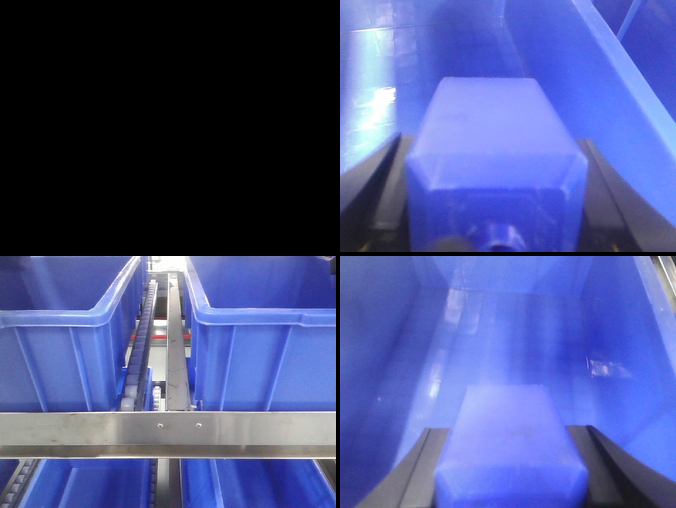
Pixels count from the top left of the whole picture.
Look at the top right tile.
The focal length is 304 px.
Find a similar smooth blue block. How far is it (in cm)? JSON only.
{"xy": [490, 141], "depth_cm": 7.9}
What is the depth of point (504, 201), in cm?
6.8
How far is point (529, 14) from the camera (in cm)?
41.2
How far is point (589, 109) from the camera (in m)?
0.292
